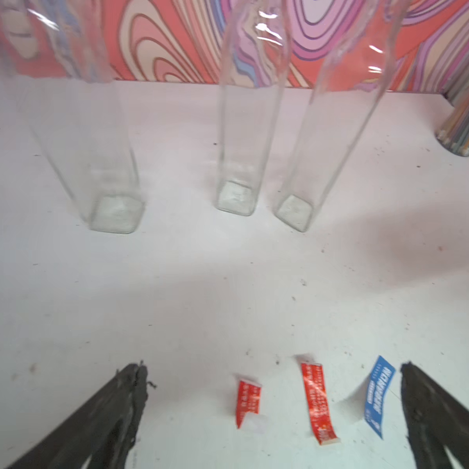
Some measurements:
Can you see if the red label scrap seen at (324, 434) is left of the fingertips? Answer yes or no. no
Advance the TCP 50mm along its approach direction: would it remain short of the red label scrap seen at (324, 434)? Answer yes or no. yes
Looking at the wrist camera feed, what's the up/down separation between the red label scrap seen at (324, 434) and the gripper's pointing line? down: 167mm
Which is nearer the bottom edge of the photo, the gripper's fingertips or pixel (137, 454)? pixel (137, 454)
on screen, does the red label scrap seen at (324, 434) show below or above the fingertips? below
